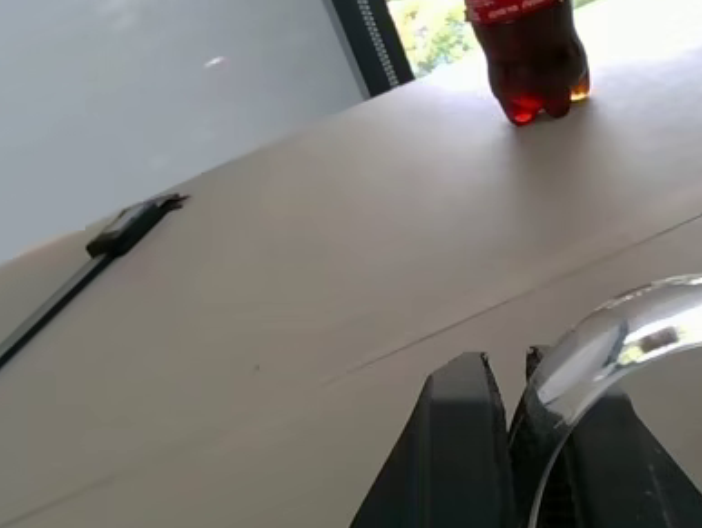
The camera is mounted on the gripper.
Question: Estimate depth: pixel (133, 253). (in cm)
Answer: 53.1

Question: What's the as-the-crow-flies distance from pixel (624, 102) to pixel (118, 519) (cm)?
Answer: 33.9

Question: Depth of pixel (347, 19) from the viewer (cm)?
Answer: 83.7

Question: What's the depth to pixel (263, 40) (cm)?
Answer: 86.9

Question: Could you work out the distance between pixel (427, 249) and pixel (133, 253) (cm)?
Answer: 26.2

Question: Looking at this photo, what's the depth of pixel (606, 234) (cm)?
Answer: 29.6

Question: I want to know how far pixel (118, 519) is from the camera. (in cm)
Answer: 26.9

